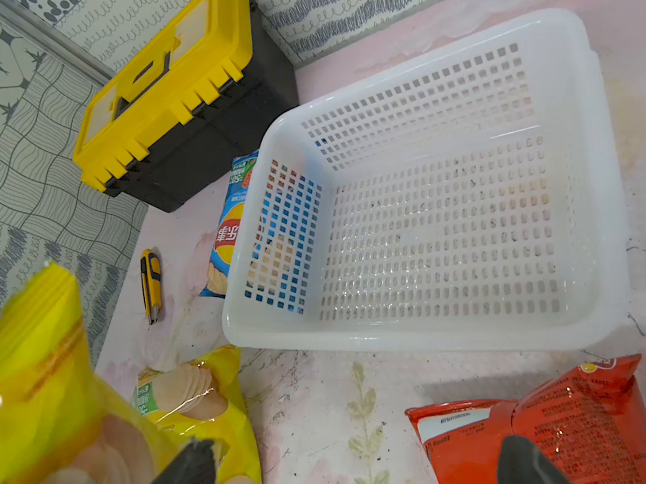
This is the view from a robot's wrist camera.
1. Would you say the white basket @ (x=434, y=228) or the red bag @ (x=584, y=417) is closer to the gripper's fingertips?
The red bag
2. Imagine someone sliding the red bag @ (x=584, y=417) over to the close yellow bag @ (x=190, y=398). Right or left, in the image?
Left
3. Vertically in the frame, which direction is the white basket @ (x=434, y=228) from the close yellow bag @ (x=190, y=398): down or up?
Up
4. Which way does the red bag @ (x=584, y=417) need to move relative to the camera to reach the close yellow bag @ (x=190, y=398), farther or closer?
Farther
